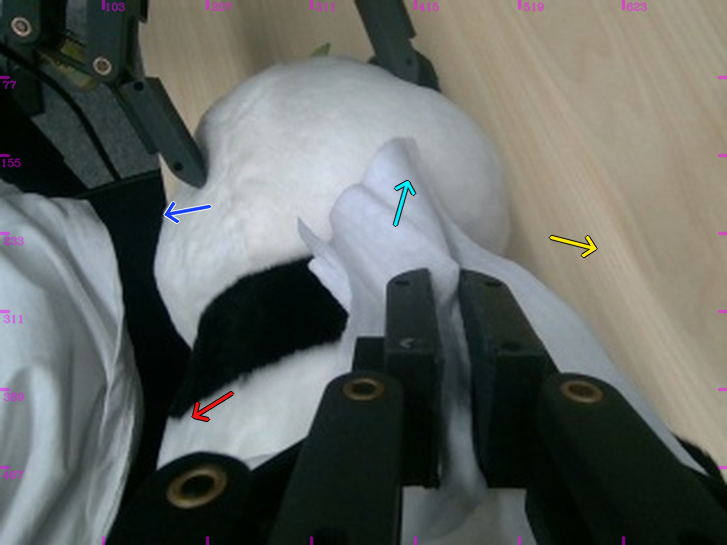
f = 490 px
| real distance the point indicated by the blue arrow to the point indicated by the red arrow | 3.1 inches |
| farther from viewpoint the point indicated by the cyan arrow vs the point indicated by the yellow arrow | the point indicated by the yellow arrow |
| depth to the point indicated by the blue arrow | 7.3 inches |
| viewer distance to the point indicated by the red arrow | 5.6 inches |
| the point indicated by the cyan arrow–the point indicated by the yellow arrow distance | 5.8 inches |
